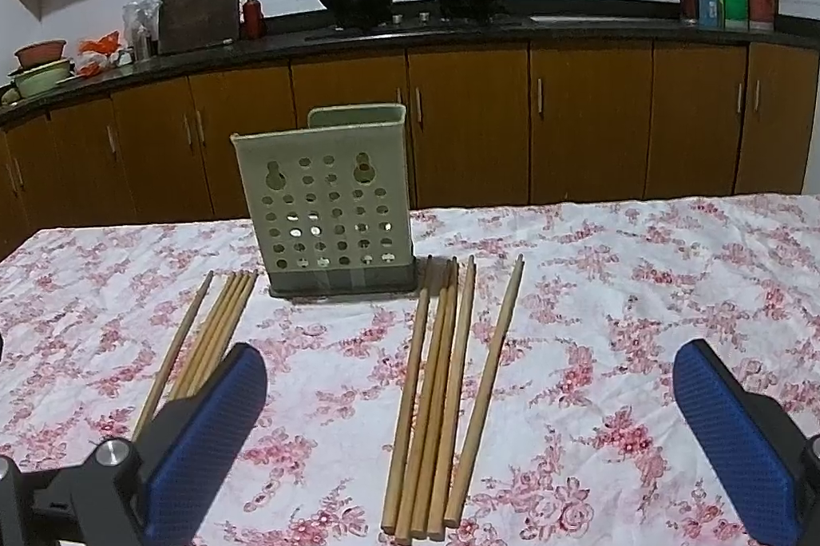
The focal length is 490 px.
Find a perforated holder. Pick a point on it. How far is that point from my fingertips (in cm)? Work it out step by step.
Where the fingertips would meet: pixel (476, 347), depth ≈ 12.9 cm
Perforated holder: pixel (326, 190), depth ≈ 36.2 cm
Forward = object depth - fingertip depth = 36.2 - 12.9 = 23.3 cm
Right of the fingertips ≈ -11.2 cm
Down from the fingertips ≈ -5.3 cm
Distance = sqrt(forward^2 + right^2 + down^2) = sqrt(23.3^2 + (-11.2)^2 + (-5.3)^2) = 26.4 cm
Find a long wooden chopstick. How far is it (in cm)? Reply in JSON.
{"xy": [441, 305], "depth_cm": 37.5}
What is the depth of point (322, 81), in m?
1.47
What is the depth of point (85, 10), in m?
1.77
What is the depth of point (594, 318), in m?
0.36
